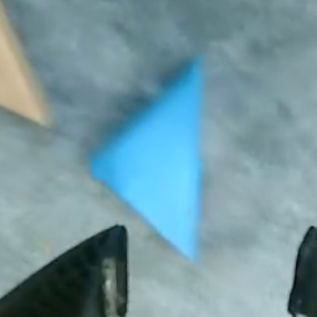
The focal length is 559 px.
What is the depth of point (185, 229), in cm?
12.9
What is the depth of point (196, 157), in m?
0.124
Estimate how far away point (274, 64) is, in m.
0.123
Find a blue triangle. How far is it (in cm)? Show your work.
Position in the image: (157, 159)
Opposite edges: (90, 156), (200, 158)
Apparent span = √((200 − 90)² + (158 − 156)²) = 110 px
Physical span ≈ 2.4 cm
Depth = focal length × physical span ÷ apparent span = 559 × 2.4 ÷ 110 = 12.2 cm
